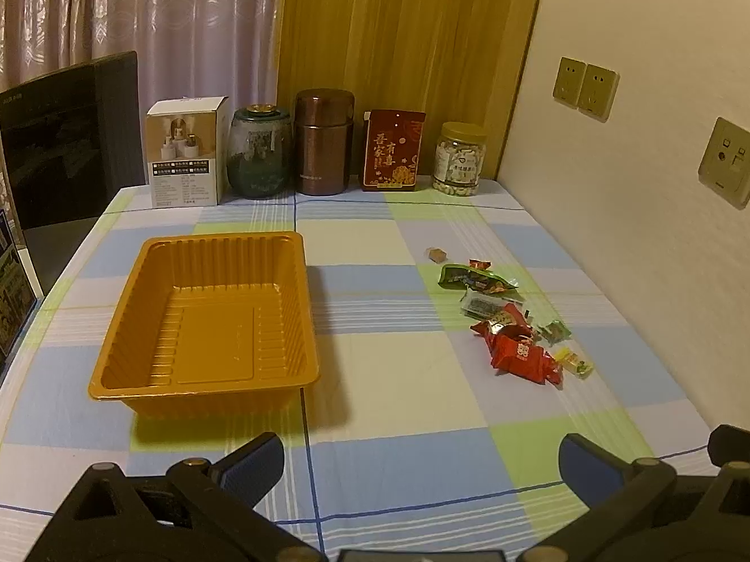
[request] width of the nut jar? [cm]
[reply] 10.0 cm
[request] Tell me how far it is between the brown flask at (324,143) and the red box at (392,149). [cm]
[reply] 13.0 cm
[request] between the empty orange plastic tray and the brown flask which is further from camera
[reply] the brown flask
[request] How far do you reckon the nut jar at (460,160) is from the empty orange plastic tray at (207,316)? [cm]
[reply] 56.7 cm
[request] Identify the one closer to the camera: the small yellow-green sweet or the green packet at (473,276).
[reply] the small yellow-green sweet
